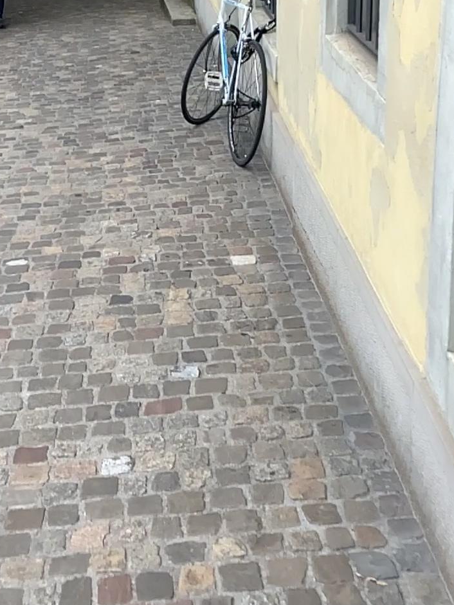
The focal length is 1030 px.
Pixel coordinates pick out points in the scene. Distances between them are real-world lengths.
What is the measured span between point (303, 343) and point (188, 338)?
1.29 feet

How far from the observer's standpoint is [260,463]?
9.27ft

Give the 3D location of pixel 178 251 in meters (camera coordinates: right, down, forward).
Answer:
(-0.20, -0.21, 4.27)

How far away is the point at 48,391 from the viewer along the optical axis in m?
3.24

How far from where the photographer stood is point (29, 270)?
416 centimetres

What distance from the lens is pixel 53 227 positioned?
4608mm

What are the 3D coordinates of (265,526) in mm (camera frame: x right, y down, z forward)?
(92, 538, 2567)

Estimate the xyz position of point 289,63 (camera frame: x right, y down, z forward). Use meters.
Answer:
(0.26, -1.01, 4.26)

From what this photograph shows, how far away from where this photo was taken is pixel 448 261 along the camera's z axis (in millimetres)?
2209

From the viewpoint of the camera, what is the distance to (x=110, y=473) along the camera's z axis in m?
2.81

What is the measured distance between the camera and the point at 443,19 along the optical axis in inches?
81.2

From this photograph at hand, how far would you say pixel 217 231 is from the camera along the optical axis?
176 inches

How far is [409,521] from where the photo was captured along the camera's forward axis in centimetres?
256
